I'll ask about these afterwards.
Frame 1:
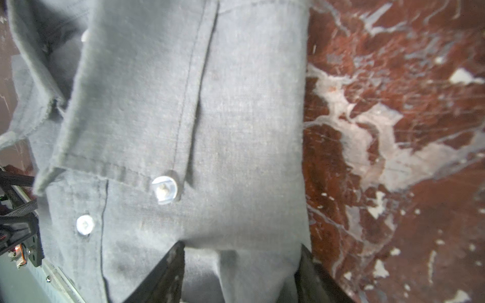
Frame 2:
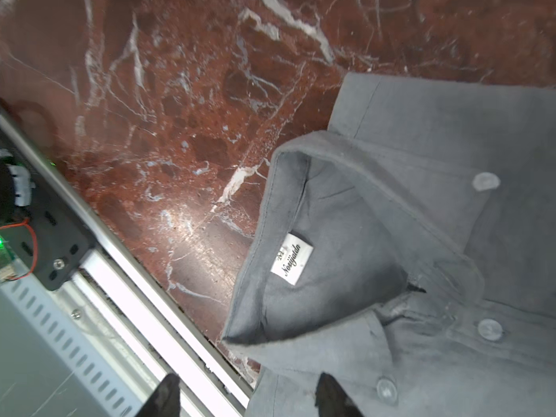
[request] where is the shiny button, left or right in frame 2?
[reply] Right
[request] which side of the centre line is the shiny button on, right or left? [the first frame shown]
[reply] Left
